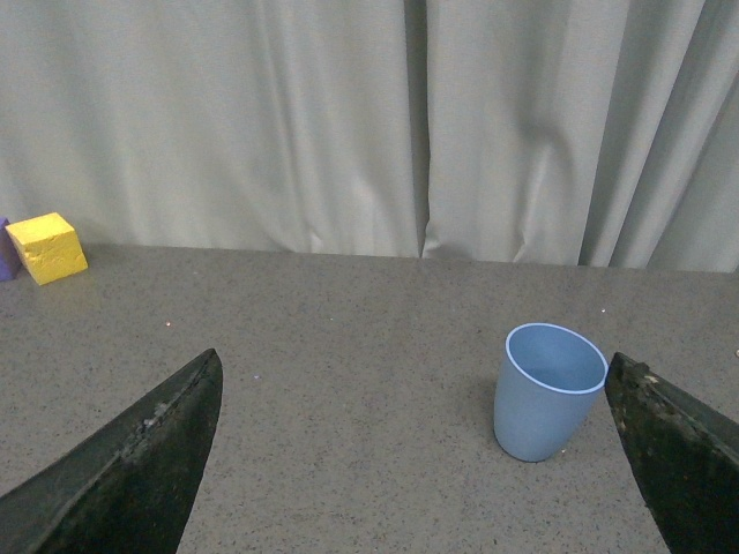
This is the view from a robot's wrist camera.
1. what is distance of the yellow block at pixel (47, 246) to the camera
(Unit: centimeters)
55.3 centimeters
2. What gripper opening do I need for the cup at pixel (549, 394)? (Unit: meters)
0.073 meters
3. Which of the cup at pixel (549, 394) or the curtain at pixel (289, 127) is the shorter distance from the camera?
The cup
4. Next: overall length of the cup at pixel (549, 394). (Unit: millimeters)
119 millimeters
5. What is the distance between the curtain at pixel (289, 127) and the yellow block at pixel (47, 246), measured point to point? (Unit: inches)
12.8 inches
